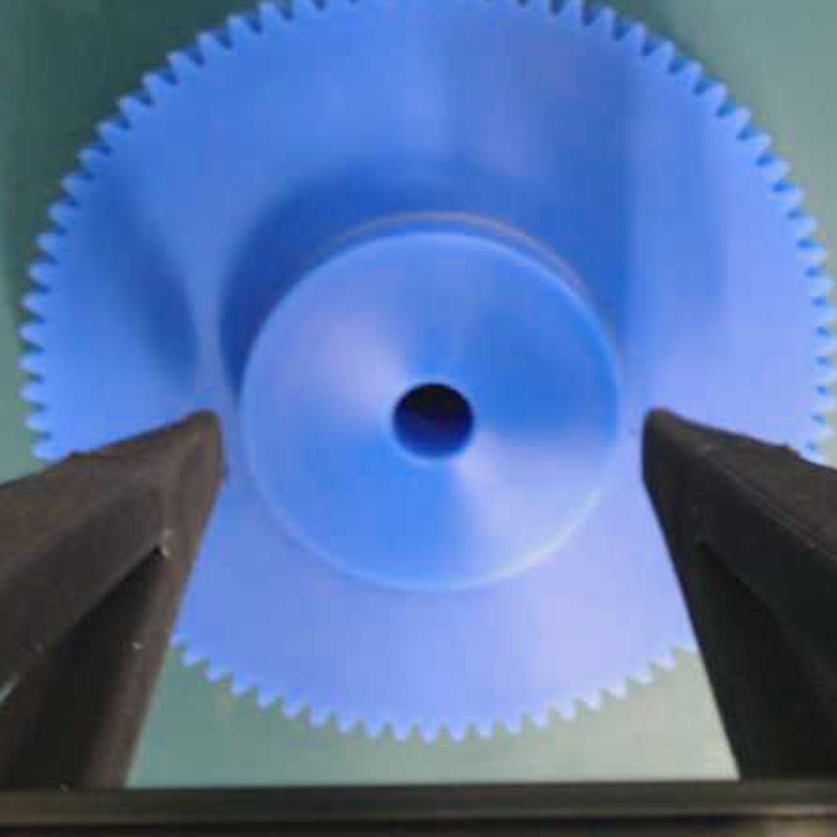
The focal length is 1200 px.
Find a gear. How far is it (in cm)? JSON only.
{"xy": [440, 228], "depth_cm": 18.3}
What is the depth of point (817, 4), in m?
0.191
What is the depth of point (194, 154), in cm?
18.6
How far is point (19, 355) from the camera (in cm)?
21.0
